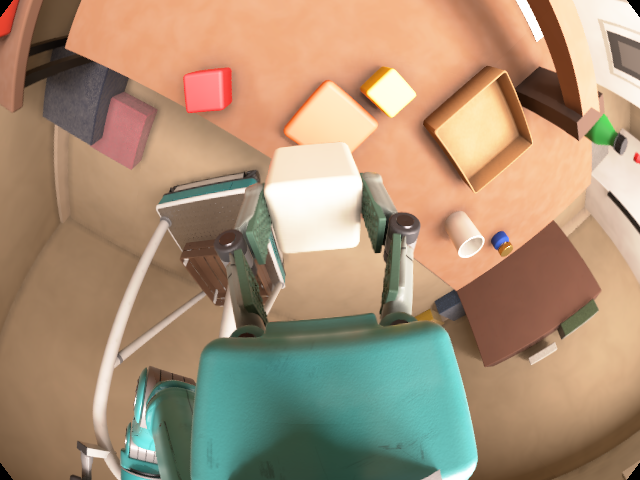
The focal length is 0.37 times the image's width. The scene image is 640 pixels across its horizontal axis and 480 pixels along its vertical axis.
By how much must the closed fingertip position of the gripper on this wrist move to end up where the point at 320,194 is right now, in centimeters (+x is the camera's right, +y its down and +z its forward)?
(0.3, -0.4, -1.2)

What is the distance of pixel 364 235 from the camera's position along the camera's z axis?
5.236 feet

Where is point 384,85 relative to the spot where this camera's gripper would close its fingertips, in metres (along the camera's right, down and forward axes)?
(0.089, -0.185, 0.123)

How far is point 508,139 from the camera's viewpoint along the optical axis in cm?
34.4

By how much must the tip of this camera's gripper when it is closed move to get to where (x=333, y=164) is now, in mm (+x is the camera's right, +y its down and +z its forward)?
(11, -23, -4)

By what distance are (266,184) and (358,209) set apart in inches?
2.11

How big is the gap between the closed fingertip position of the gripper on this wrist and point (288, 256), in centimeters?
159.0

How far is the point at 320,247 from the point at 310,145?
0.071m

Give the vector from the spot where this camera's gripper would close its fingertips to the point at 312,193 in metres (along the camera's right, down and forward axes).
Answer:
(-0.001, -0.004, -0.013)

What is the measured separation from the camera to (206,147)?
1060 mm

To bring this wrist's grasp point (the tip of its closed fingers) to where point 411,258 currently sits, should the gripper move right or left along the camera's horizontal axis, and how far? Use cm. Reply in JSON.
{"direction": "right", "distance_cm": 4.3}

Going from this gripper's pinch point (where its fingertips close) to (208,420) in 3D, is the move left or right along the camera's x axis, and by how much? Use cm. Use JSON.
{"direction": "left", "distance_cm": 2.3}

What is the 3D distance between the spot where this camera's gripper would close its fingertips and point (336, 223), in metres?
0.017

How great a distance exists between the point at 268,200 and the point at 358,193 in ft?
0.161

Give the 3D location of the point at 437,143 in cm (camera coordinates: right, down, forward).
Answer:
(21.6, -17.7, 36.9)

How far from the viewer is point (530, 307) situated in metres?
1.474

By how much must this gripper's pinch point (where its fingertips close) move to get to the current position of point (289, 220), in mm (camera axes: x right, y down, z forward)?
(-15, 9, -1)

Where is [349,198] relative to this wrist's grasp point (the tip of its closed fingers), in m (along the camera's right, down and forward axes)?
(0.019, -0.002, -0.009)

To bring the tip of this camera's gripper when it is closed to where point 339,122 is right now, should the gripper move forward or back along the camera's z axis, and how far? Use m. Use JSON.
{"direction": "forward", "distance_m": 0.182}

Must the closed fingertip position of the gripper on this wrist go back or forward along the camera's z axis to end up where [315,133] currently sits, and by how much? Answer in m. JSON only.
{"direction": "forward", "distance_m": 0.193}
